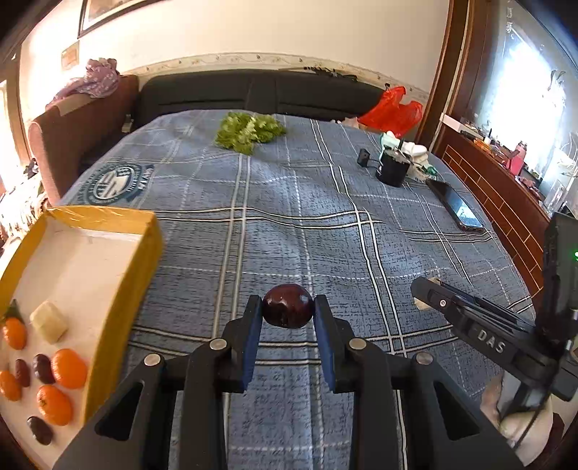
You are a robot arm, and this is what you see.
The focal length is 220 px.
For the dark plum near x=288, y=306 and point x=194, y=75, which is farther from the camera?

Point x=194, y=75

For point x=444, y=297 and point x=400, y=77, which is farther from the camera?

Point x=400, y=77

For the yellow box near x=119, y=289 and point x=425, y=80, which is farther from the camera?

Point x=425, y=80

For point x=238, y=85 and point x=346, y=371, which is farther from the camera?

Point x=238, y=85

Could you estimate how far point x=443, y=381 is from the camera?

Roughly 48 millimetres

how far is it the dark plum near x=288, y=306 to the yellow box near x=119, y=289

Roughly 128 millimetres

